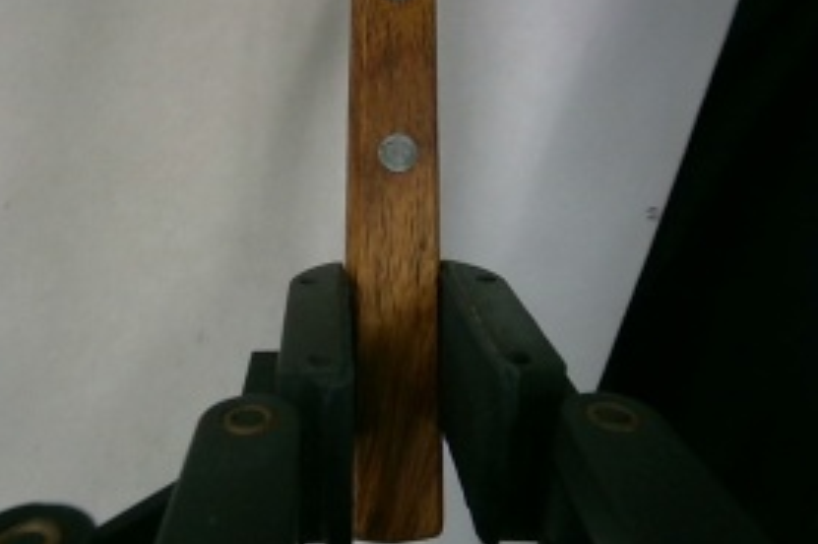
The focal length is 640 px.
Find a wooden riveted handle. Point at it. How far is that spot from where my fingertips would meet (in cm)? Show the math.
Where the fingertips would meet: at (394, 315), depth ≈ 11.4 cm
Wooden riveted handle: at (394, 214), depth ≈ 8.5 cm
Ahead = object depth − fingertip depth = 8.5 − 11.4 = -2.9 cm
Right of the fingertips ≈ -0.2 cm
Down from the fingertips ≈ -1.5 cm
Distance = √(ahead² + right² + down²) = √((-2.9)² + (-0.2)² + (-1.5)²) = 3.3 cm
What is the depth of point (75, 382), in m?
0.149
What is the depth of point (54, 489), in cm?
14.8
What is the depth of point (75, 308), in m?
0.150
